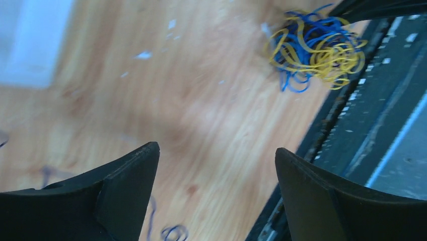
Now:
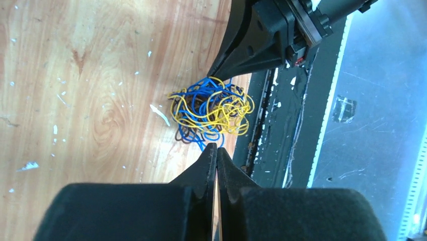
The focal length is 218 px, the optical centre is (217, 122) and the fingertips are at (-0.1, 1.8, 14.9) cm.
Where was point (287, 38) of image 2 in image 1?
out of view
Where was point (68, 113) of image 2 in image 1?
[186, 9]
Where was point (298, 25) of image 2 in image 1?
out of view
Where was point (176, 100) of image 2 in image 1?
[294, 22]
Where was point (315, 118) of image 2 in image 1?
[419, 88]
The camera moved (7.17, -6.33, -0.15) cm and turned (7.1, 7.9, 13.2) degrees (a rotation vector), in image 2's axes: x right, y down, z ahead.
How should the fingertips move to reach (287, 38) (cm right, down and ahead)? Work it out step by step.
In image 1: out of view, so can't triangulate
Estimated depth ≈ 15.4 cm
Right of the camera = (x − centre x) × depth ÷ focal length = (287 − 217) × 15.4 ÷ 218 = 4.9 cm
Down from the camera = (y − centre y) × depth ÷ focal length = (38 − 122) × 15.4 ÷ 218 = -5.9 cm
Offset = (right, down, depth) − fingertips = (4.9, -5.9, 15.4) − (-0.1, 1.8, 14.9) = (5.0, -7.7, 0.5) cm
If I closed now, would that point be between the fingertips? no
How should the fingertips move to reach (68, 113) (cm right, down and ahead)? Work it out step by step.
In image 1: (186, 9)
Lens distortion: small
Corrected for the turn = (186, 9) rotated by (-7.1, -7.9, -13.2) degrees = (135, 51)
Shift in x = 135 − 68 = 67 px
Pixels from centre = 135 − 217 = -82 px
Depth = (focal length × move right − pixels from centre × move ahead) ÷ shift = (218 × 7.17 − (-82) × (-0.15)) ÷ 67 = (1563.06 − 12.3) ÷ 67 = 1550.76 ÷ 67 = 23.1 cm
Right of the camera ≈ -16.0 cm
Down from the camera ≈ -1.0 cm
Offset = (right, down, depth) − fingertips = (-16.0, -1.0, 23.1) − (-0.1, 1.8, 14.9) = (-15.9, -2.8, 8.2) cm
If I closed now, would that point be between the fingertips? no
